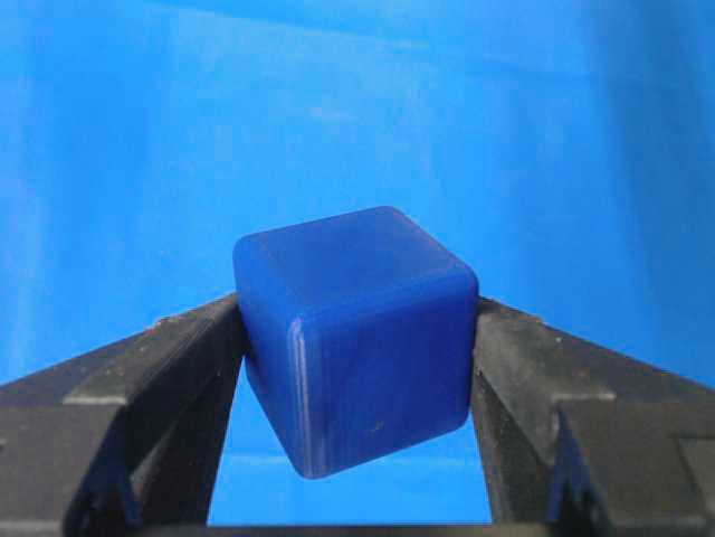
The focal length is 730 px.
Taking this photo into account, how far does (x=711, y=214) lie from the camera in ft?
1.650

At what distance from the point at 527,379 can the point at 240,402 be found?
0.999 ft

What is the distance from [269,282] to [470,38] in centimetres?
42.1

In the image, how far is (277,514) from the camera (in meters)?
0.377

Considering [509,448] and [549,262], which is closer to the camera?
[509,448]

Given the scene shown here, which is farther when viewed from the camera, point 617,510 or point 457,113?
point 457,113

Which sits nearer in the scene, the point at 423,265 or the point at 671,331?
the point at 423,265

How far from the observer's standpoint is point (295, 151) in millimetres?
454

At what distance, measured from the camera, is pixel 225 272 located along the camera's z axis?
417mm

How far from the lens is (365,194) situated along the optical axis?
454 mm

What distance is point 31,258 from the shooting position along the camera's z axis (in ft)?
1.295

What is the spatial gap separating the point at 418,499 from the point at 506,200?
0.651ft

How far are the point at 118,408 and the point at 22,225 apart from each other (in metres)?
0.349

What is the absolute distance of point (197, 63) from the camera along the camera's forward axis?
0.460 m

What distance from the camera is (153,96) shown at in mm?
446

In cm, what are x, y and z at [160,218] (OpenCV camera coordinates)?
(-11.1, -3.4, 42.0)

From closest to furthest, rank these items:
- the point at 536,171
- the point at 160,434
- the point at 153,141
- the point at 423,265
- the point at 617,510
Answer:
the point at 617,510, the point at 160,434, the point at 423,265, the point at 153,141, the point at 536,171

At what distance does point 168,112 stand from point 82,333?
146 millimetres

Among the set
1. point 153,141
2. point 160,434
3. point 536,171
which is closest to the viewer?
point 160,434

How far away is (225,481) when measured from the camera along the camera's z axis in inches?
14.86

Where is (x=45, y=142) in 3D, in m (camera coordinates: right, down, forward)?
(-0.178, -0.078, 0.420)

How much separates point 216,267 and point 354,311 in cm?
30.0

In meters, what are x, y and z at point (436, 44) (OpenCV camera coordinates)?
(0.058, -0.161, 0.503)
